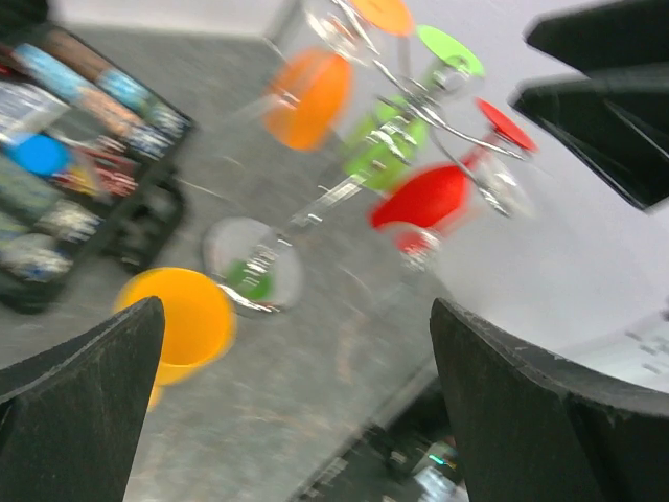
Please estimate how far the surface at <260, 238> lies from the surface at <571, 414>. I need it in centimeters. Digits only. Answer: 56.9
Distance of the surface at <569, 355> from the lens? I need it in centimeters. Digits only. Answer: 81.1
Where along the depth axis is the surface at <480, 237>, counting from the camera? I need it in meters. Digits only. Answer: 0.846
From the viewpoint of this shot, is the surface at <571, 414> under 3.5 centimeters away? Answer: no
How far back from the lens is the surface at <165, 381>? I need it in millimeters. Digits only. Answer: 334
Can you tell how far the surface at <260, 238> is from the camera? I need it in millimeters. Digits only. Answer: 624
